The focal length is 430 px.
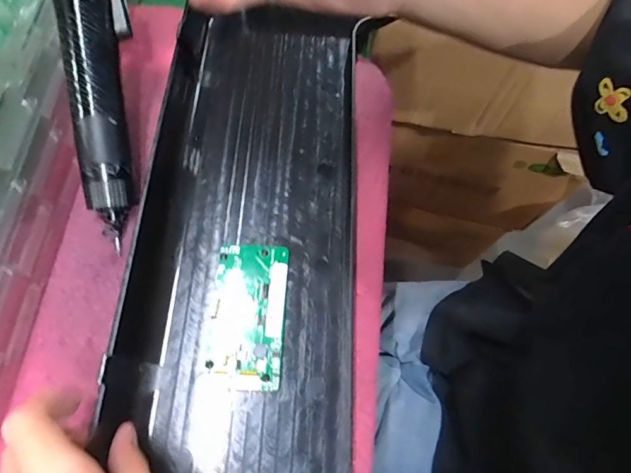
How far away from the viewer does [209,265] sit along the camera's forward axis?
11.86 inches

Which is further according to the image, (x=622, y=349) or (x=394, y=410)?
(x=394, y=410)

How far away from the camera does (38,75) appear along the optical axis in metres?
0.294

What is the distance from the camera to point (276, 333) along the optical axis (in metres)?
0.278

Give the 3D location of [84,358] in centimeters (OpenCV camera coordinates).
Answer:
(-14.8, 7.8, 27.3)

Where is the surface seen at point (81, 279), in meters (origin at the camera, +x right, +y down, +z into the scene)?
(-0.162, 0.030, 0.296)

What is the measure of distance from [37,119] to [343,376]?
0.260 metres

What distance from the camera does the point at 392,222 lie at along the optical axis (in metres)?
0.983

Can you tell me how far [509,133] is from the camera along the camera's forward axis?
2.045 ft

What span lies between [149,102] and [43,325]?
185mm

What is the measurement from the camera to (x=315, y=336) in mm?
284

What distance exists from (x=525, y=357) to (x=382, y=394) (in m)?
0.145

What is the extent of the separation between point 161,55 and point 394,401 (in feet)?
1.296

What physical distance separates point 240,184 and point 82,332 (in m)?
0.149

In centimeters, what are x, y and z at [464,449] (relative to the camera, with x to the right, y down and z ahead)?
(14.0, 20.0, 40.1)

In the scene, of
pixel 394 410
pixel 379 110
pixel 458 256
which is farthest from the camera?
pixel 458 256

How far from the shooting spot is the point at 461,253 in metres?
1.040

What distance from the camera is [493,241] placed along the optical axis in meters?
0.969

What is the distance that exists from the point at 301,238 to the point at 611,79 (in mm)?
232

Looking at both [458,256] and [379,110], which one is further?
[458,256]

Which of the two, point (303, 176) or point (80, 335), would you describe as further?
point (303, 176)

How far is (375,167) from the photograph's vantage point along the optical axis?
345mm

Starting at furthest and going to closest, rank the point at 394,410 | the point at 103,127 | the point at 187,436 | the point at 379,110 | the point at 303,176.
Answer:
the point at 394,410
the point at 379,110
the point at 303,176
the point at 103,127
the point at 187,436
